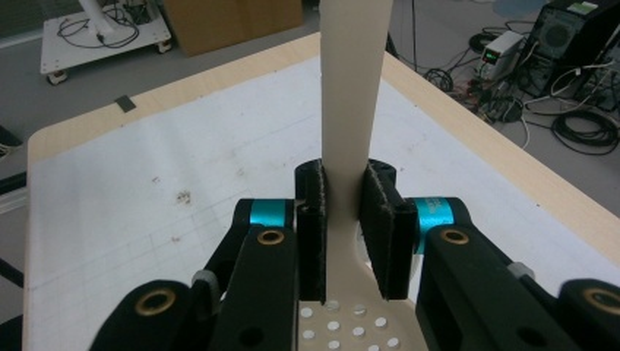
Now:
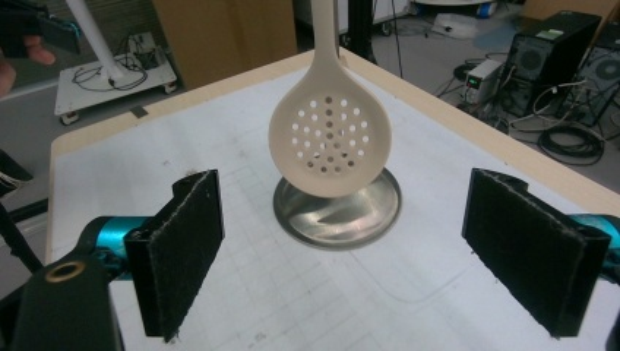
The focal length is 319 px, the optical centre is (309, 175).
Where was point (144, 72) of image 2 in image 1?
[135, 28]
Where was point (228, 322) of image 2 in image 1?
out of view
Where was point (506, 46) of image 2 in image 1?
[529, 13]
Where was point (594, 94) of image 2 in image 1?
[619, 78]
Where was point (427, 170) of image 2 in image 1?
hidden
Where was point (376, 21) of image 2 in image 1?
out of view
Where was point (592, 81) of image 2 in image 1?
[619, 63]
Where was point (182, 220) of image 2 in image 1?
on the gripper
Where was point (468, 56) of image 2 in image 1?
[487, 23]
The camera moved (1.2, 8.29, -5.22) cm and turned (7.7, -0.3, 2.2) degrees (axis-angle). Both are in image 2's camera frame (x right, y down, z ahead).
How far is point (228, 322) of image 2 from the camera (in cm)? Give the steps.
In image 1: out of view, so can't triangulate
Depth ≈ 27.5 cm
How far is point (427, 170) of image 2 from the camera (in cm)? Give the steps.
In image 1: hidden, so can't triangulate
Depth ≈ 38.8 cm
